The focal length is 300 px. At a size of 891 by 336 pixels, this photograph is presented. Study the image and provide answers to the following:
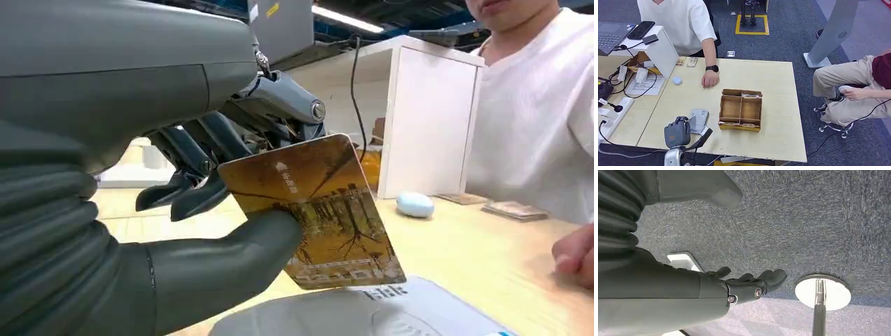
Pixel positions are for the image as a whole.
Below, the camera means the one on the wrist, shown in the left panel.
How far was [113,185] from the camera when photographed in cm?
44.8

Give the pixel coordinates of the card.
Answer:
(318, 210)
